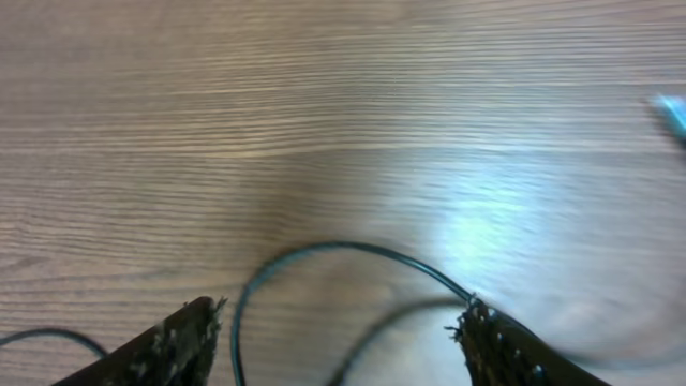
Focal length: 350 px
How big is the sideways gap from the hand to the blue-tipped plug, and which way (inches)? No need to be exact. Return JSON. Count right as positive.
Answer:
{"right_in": 8}
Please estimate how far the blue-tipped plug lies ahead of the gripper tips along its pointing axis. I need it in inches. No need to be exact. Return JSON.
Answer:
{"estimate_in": 6}
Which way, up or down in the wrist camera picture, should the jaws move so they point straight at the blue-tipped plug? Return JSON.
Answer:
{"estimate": "up"}
